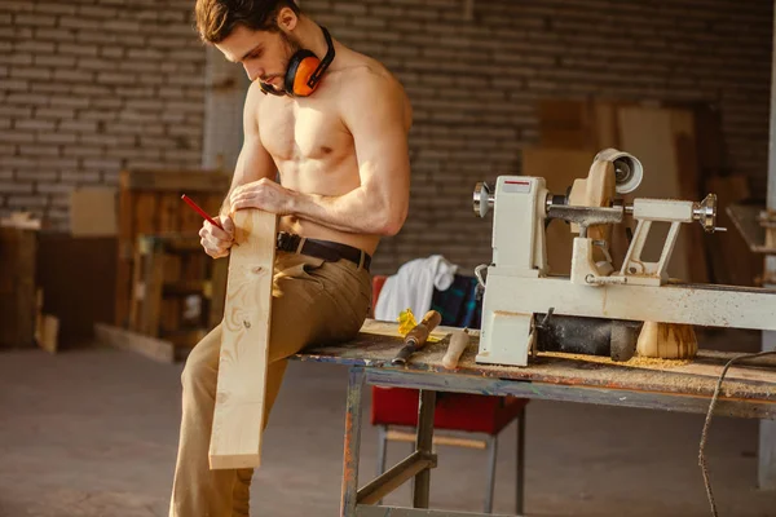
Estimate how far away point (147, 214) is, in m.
8.508
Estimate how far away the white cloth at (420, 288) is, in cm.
462.1
